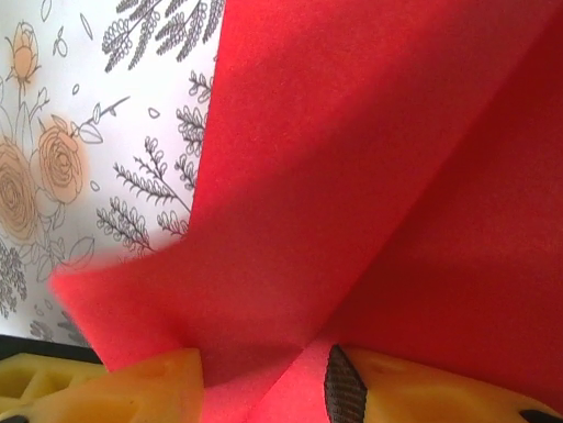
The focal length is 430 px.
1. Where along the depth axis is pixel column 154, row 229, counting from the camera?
It's roughly 12.0 centimeters from the lens.
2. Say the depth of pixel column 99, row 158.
Maybe 12.8 centimeters.
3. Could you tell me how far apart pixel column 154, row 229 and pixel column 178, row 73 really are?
Close to 4.4 centimeters.
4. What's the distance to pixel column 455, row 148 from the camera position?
About 7.1 centimeters.
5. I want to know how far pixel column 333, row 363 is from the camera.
It's 9.2 centimeters away.
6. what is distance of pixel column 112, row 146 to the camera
12.3 centimeters.
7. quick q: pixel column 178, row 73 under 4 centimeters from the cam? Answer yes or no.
No
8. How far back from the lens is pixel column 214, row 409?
I'd say 10.6 centimeters.
